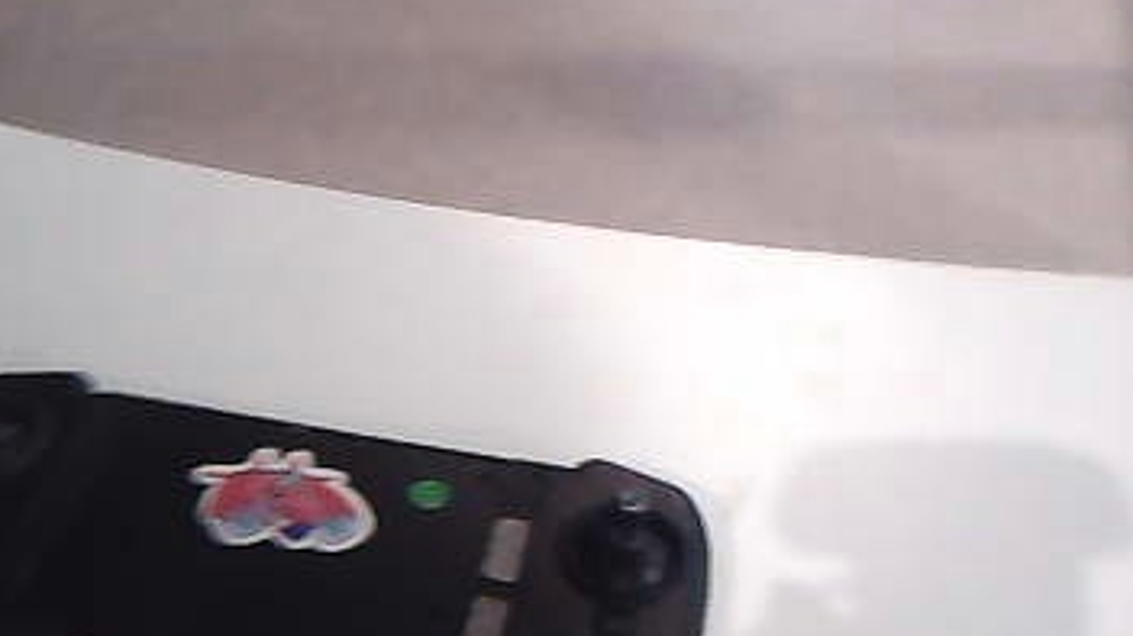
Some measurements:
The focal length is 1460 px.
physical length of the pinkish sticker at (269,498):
0.04 meters
